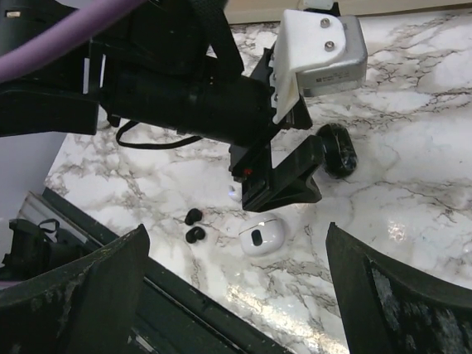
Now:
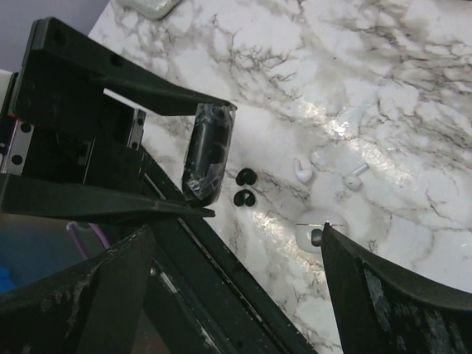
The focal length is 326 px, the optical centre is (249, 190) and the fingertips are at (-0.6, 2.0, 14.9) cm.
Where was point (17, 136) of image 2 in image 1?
out of view
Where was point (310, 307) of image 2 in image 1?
[273, 310]
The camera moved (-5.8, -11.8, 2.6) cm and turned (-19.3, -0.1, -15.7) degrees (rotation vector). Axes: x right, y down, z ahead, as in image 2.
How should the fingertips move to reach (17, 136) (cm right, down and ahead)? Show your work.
Same point in image 1: out of view, so can't triangulate
Depth by eye: about 18.9 cm
Right of the camera: about -13.6 cm
Down from the camera: about -3.2 cm
From the fingertips = (right, down, depth) - fingertips = (-13.6, -3.2, 18.9) - (-0.6, 2.0, 14.9) = (-13.0, -5.2, 4.0) cm
Between the fingers? no
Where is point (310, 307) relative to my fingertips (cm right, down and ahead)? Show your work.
Same point in image 1: (273, 310)
Lens distortion: small
Corrected for the turn = (273, 310) rotated by (19.3, 0.1, 15.7) degrees = (255, 198)
Disparity in y = 198 - 307 = -109 px
Pixels from centre = 198 - 190 = 8 px
Depth = (focal length * move down - pixels from centre * move ahead) / disparity = (326 * (-11.8) - 8 * 2.6) / (-109) = (-3846.8 - 20.8) / (-109) = -3867.6 / (-109) = 35.5 cm
Right of the camera = (x - centre x) * depth / focal length = (310 - 249) * 35.5 / 326 = 6.6 cm
Down from the camera = (y - centre y) * depth / focal length = (307 - 190) * 35.5 / 326 = 12.7 cm
From the fingertips = (right, down, depth) - fingertips = (6.6, 12.7, 35.5) - (-0.6, 2.0, 14.9) = (7.2, 10.7, 20.6) cm
Between the fingers? no
